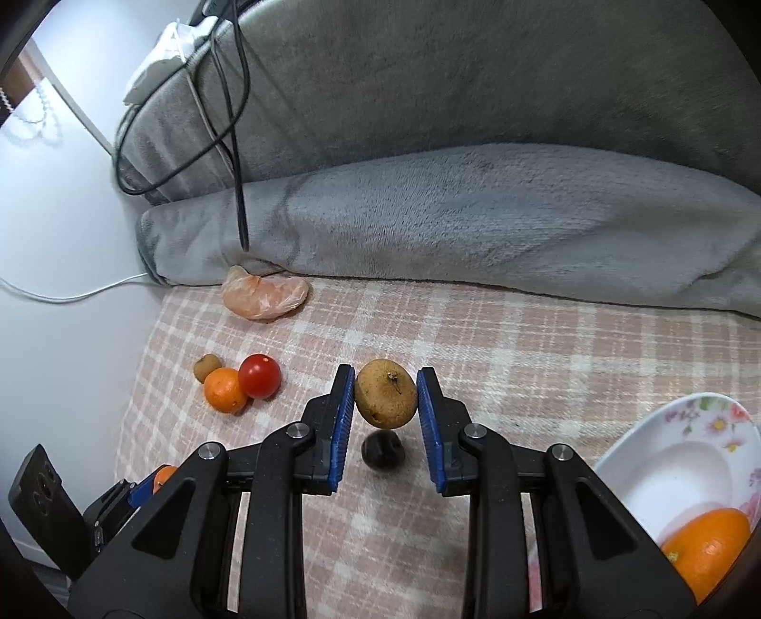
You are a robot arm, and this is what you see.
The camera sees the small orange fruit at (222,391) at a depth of 184 millimeters.
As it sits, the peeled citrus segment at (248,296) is 23 millimeters tall.
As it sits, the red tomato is 25 millimeters tall.
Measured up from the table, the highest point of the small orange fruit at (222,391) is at 28 millimeters.
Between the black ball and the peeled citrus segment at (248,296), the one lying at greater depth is the peeled citrus segment.
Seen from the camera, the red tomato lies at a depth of 184 millimeters.
